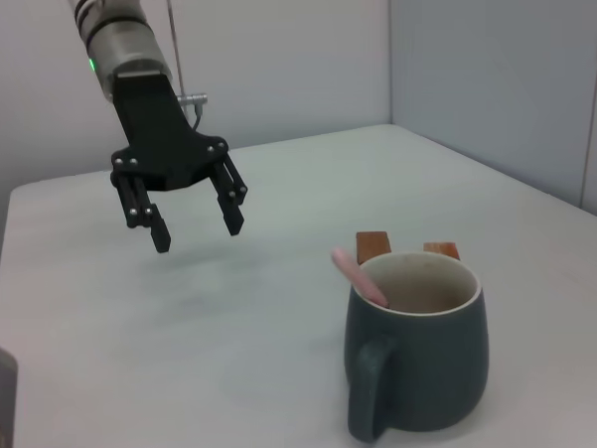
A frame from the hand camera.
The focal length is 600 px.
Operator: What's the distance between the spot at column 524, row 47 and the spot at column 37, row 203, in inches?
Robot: around 24.5 inches
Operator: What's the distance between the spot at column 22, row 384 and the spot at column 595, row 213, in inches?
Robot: around 22.8 inches
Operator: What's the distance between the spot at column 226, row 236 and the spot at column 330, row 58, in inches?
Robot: around 17.3 inches
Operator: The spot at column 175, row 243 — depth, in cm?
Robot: around 64.3 centimetres
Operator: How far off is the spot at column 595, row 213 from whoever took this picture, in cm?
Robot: around 65.7 centimetres
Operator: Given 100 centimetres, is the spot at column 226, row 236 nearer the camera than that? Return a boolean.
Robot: true
